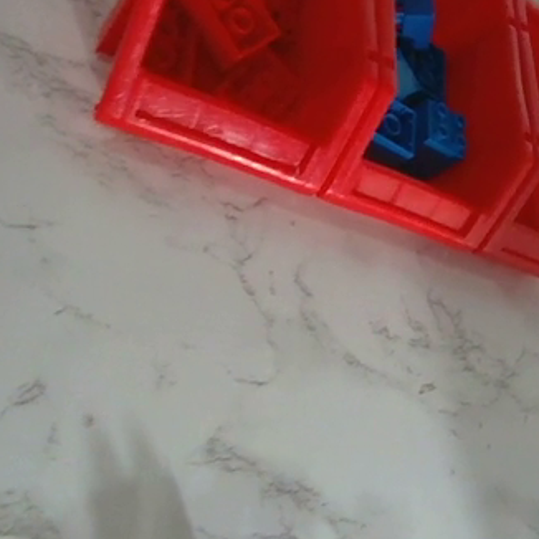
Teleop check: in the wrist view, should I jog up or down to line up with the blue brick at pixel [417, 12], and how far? up by 6 mm
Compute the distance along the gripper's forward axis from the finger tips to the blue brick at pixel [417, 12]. 364 mm
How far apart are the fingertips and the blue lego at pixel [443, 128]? 332 mm
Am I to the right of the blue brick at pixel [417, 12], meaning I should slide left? nope
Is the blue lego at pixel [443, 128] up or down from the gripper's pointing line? down
